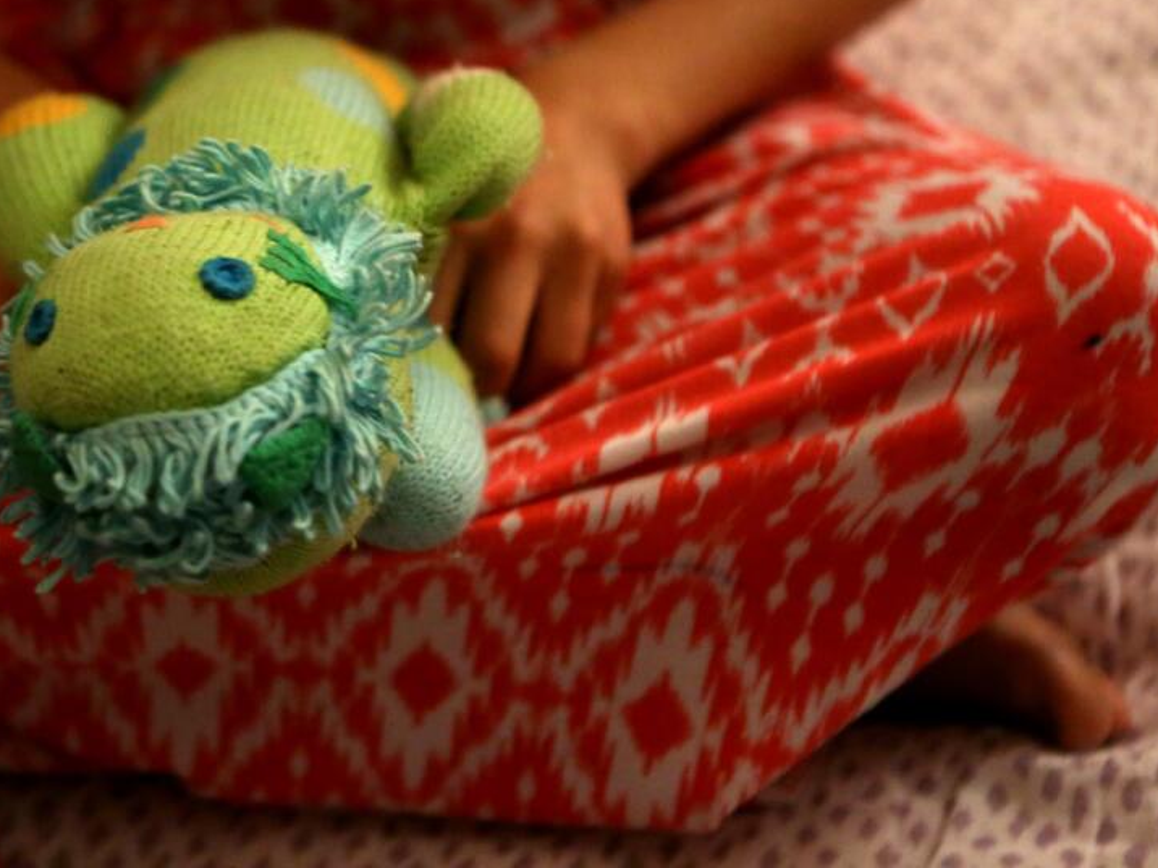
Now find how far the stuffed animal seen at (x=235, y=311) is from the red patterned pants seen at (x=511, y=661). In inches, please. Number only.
9.5

